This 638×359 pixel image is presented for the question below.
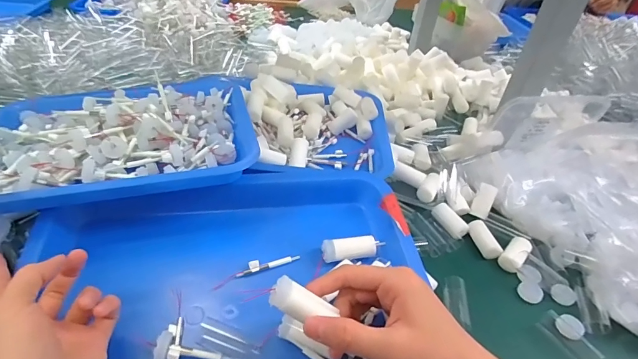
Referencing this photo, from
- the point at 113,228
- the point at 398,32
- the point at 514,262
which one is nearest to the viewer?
the point at 113,228

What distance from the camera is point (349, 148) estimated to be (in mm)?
510

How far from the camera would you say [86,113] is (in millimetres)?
371

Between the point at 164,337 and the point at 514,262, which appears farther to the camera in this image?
the point at 514,262

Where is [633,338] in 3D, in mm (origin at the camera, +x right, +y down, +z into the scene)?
(281, 142, 367)

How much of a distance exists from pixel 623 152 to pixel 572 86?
0.630 feet

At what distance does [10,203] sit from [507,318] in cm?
43.9

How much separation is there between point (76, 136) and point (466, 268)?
1.303ft

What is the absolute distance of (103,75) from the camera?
59.7 cm

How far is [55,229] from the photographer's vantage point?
0.332 meters

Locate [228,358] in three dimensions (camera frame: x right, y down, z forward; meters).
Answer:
(-0.069, 0.135, 0.297)

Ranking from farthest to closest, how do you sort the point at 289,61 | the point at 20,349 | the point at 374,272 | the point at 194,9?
the point at 194,9 → the point at 289,61 → the point at 374,272 → the point at 20,349

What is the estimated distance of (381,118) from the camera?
53.7cm

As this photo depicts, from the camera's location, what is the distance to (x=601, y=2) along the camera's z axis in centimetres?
111.1

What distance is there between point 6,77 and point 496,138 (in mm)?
692

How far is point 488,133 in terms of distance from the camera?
49.6 centimetres

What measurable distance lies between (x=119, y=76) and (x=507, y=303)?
0.615m

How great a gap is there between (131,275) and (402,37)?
2.563ft

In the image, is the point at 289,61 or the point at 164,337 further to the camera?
the point at 289,61

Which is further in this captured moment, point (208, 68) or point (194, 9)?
point (194, 9)

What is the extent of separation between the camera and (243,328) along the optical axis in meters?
0.315

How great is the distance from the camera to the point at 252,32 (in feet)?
2.788

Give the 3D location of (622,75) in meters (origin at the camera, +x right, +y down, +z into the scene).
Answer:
(0.550, -0.189, 0.718)
